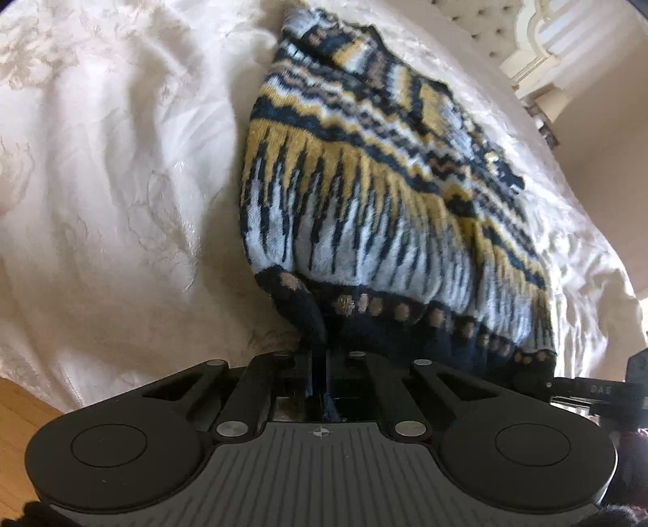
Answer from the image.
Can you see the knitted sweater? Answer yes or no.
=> Yes
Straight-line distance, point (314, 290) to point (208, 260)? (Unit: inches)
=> 2.1 in
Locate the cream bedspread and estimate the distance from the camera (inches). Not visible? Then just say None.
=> (114, 195), 4.4 in
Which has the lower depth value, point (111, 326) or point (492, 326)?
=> Point (111, 326)
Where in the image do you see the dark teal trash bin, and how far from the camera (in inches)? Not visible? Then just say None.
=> None
